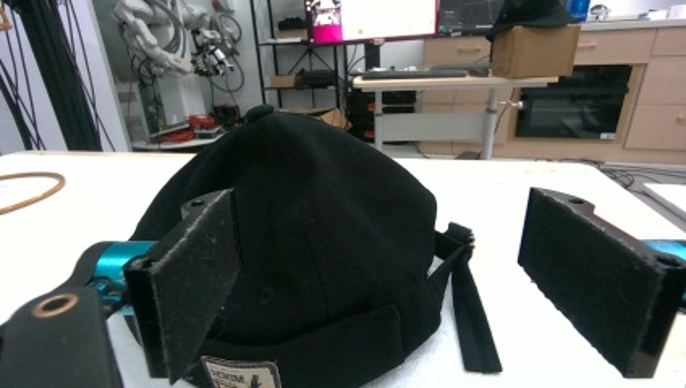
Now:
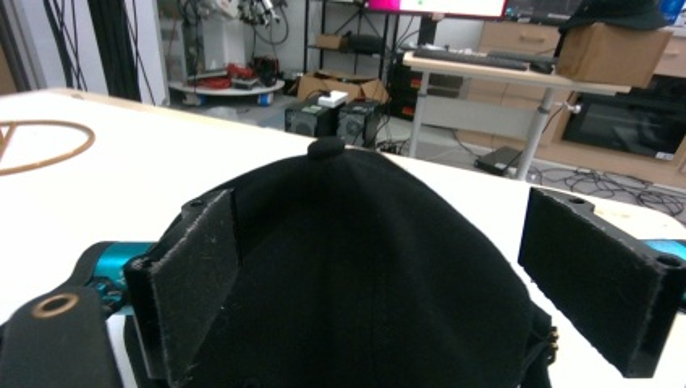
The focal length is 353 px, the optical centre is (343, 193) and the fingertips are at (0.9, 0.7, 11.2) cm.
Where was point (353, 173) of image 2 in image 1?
[279, 123]
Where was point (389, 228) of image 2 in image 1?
[309, 151]
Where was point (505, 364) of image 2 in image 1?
[416, 241]
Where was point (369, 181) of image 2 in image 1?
[292, 126]
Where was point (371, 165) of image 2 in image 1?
[294, 117]
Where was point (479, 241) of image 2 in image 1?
[390, 164]
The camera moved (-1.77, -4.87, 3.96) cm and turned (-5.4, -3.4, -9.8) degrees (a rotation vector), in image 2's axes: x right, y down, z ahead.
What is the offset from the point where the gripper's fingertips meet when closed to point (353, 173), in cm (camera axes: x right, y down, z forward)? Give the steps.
Same point in image 1: (279, 123)
Lens distortion: small
With the camera's turn undone = (279, 123) rotated by (5.4, 3.4, 9.8) degrees = (315, 80)
Shift in y = 80 - 173 = -93 px
Pixels from centre = 80 - 193 = -113 px
Depth = (focal length * move down - pixels from centre * move ahead) / shift = (353 * (-4.87) - (-113) * 3.96) / (-93) = (-1719.11 - (-447.48)) / (-93) = -1271.63 / (-93) = 13.7 cm
Right of the camera = (x - centre x) * depth / focal length = (353 - 343) * 13.7 / 353 = 0.4 cm
Down from the camera = (y - centre y) * depth / focal length = (173 - 193) * 13.7 / 353 = -0.8 cm
Offset = (right, down, depth) - fingertips = (0.4, -0.8, 13.7) - (0.9, 0.7, 11.2) = (-0.5, -1.5, 2.5) cm
Would the fingertips close on that exact spot? no
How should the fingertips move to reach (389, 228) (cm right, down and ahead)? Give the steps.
Same point in image 1: (309, 151)
Lens distortion: small
With the camera's turn undone = (309, 151) rotated by (5.4, 3.4, 9.8) degrees = (340, 114)
Shift in y = 114 - 228 = -114 px
Pixels from centre = 114 - 193 = -79 px
Depth = (focal length * move down - pixels from centre * move ahead) / shift = (353 * (-4.87) - (-79) * 3.96) / (-114) = (-1719.11 - (-312.84)) / (-114) = -1406.27 / (-114) = 12.3 cm
Right of the camera = (x - centre x) * depth / focal length = (389 - 343) * 12.3 / 353 = 1.6 cm
Down from the camera = (y - centre y) * depth / focal length = (228 - 193) * 12.3 / 353 = 1.2 cm
Offset = (right, down, depth) - fingertips = (1.6, 1.2, 12.3) - (0.9, 0.7, 11.2) = (0.7, 0.5, 1.1) cm
Would the fingertips close on that exact spot? maybe
